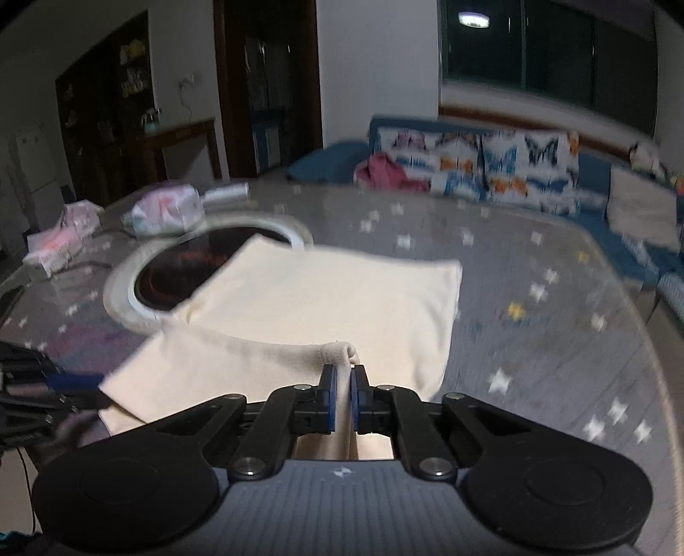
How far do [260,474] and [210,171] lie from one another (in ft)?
9.192

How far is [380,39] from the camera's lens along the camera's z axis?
1482mm

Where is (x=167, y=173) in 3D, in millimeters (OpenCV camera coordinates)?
(-1651, -1148, 2414)

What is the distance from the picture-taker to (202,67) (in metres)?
1.837

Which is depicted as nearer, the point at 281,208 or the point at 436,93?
the point at 281,208

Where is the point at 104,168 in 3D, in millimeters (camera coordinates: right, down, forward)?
(-2129, -1137, 1999)

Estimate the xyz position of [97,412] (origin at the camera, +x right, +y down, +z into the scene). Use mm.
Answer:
(-220, 103, 200)

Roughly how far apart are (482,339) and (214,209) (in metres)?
0.545

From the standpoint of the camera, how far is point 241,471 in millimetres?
52

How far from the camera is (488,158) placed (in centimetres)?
153.4

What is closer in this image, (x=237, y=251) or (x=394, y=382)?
(x=394, y=382)

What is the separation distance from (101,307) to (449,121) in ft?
6.548

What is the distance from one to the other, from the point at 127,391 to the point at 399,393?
0.234 meters

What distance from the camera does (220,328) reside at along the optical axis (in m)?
0.296

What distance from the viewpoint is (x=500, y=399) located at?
0.726 feet

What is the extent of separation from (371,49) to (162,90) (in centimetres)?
188.1

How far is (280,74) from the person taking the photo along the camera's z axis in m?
3.242

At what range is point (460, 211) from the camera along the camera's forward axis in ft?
1.738

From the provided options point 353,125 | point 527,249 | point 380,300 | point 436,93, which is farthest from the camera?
point 353,125

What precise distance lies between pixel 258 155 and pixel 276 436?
3.349 metres

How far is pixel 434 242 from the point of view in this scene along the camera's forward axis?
1.429ft

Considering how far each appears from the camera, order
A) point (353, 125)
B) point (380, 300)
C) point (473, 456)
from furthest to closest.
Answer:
point (353, 125) > point (380, 300) > point (473, 456)

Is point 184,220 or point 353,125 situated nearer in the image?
point 184,220
